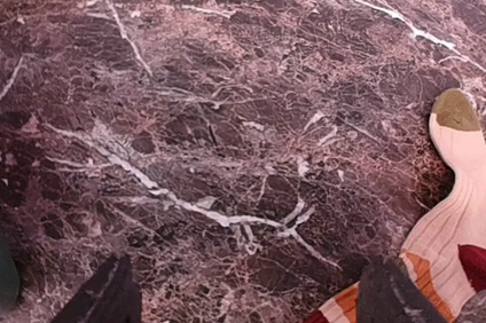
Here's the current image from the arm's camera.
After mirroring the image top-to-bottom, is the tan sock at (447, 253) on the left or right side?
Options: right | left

right

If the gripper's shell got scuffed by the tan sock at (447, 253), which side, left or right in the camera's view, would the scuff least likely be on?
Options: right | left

left

